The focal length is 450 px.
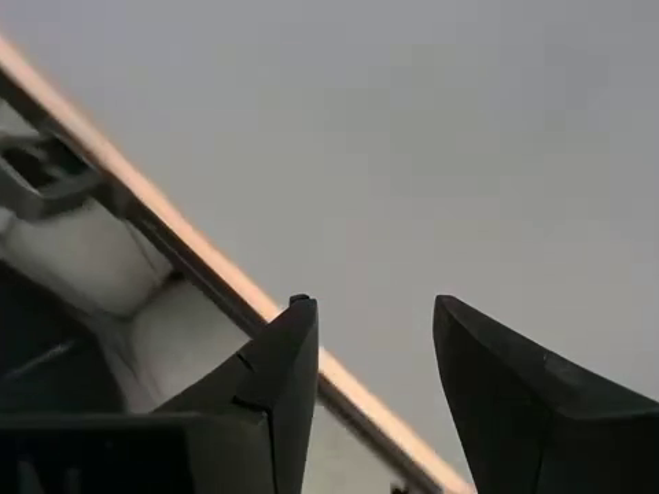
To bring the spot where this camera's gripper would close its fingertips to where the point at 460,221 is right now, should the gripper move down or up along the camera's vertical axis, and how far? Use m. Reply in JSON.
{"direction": "up", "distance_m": 0.030}

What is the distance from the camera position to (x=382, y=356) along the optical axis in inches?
10.72

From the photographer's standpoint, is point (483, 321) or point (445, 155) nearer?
point (483, 321)

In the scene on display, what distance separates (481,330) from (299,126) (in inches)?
7.06

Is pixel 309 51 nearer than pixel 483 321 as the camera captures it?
No

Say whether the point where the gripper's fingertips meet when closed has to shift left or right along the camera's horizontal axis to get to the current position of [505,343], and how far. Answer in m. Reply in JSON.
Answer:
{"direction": "right", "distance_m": 0.017}

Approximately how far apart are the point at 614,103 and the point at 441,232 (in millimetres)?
93

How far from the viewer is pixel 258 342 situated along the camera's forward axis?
8.1 centimetres

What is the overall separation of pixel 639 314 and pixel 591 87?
0.106 m

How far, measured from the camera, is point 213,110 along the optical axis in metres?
0.256

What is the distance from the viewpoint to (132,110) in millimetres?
279

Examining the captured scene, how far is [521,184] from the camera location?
203 mm

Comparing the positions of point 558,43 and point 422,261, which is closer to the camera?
point 558,43

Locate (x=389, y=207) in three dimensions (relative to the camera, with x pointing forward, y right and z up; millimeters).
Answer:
(235, 31, 21)

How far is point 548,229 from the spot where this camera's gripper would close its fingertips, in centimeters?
13.3

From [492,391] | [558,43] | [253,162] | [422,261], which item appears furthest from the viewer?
[253,162]

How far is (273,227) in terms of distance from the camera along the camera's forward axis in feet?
0.884

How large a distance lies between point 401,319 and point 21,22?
30.4 cm

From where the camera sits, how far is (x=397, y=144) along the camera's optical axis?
0.221 m

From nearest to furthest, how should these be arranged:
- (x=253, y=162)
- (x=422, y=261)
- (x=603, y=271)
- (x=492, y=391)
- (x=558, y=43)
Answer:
(x=492, y=391) → (x=558, y=43) → (x=603, y=271) → (x=422, y=261) → (x=253, y=162)

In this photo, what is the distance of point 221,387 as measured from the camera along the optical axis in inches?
2.60

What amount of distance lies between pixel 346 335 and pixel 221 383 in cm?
21.5

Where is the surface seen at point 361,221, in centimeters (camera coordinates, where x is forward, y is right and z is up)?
(24.4, 1.8, 1.4)

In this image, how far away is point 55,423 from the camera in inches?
1.48

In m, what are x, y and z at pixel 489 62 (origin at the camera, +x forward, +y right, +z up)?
(0.190, 0.069, 0.080)

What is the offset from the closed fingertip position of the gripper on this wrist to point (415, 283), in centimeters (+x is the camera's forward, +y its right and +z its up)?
(13.6, 3.4, -0.2)

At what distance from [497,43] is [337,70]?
75mm
